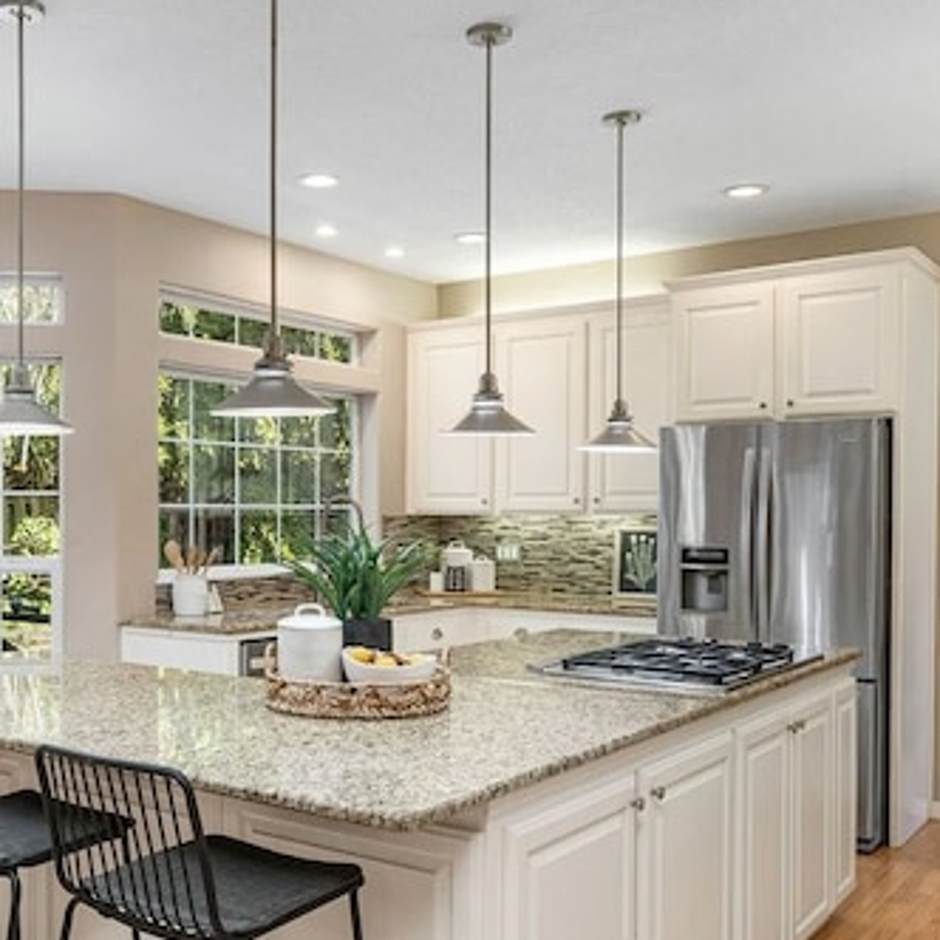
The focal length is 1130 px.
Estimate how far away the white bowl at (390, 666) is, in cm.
250.0
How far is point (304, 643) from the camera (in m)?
2.545
